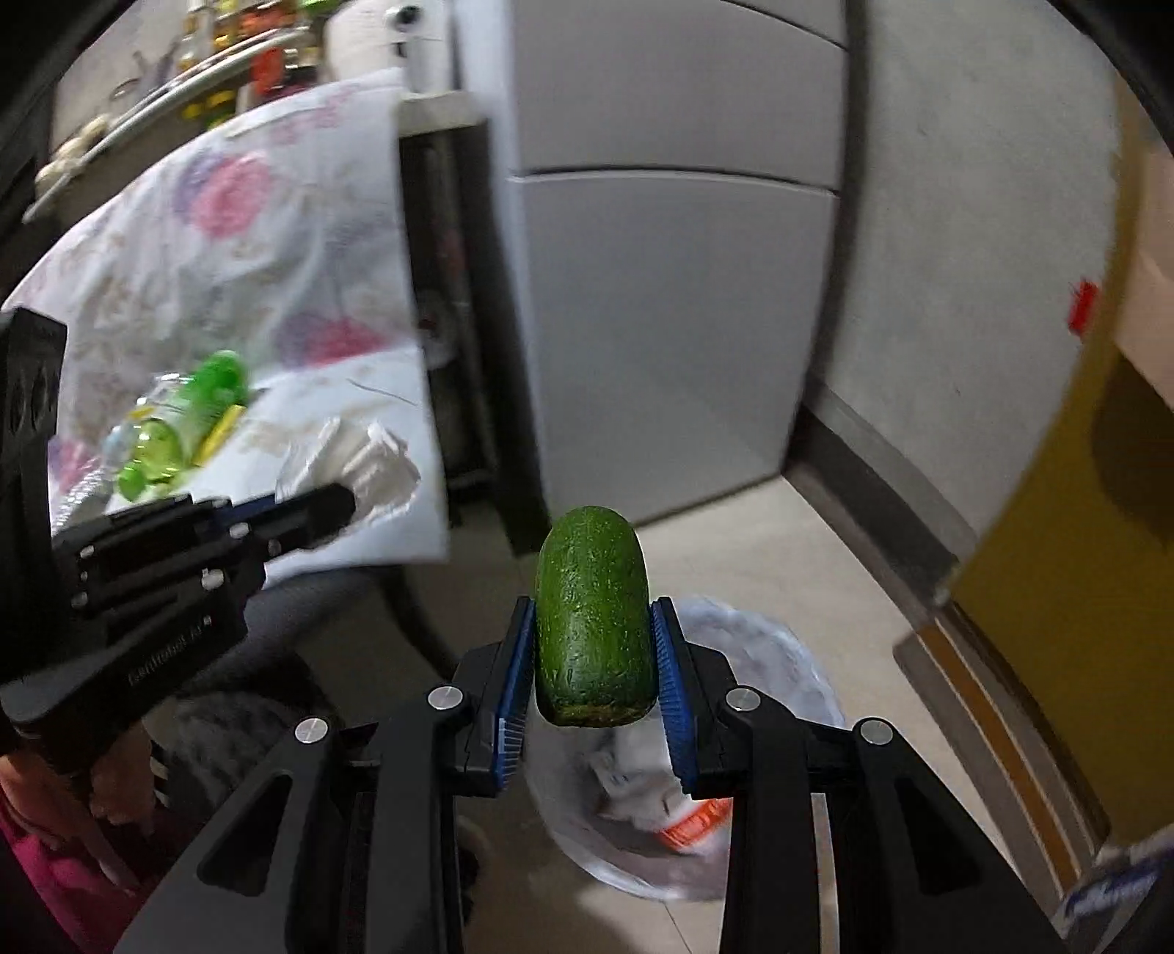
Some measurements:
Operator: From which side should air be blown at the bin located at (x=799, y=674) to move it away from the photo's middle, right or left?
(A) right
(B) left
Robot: B
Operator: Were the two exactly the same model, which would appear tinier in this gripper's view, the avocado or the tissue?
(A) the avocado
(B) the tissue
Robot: B
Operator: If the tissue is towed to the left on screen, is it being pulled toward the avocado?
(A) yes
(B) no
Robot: B
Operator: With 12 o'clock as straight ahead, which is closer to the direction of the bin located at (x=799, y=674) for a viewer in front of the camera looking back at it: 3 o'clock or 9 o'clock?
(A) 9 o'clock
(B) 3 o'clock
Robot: A
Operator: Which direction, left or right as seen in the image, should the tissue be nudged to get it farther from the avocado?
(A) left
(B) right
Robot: A
